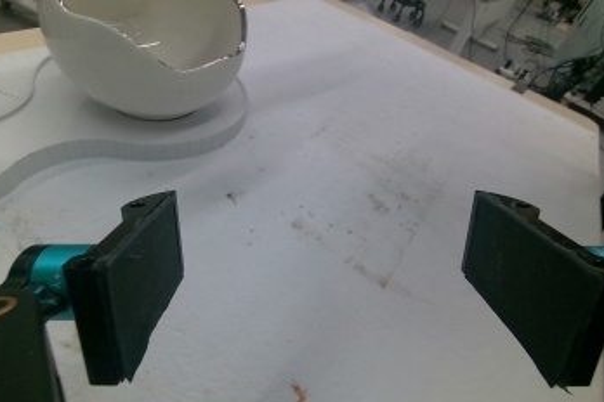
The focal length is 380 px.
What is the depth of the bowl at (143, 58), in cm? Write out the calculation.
Real size ≈ 12.1 cm
Edge pixels: (54, 59), (242, 59)
Apparent size = 242 - 54 = 188 px
Distance = focal length * real size / apparent size = 380 * 12.1 / 188 = 24.5 cm
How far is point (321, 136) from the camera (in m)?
0.351
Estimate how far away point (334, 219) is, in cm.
27.7
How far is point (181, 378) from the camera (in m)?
0.178
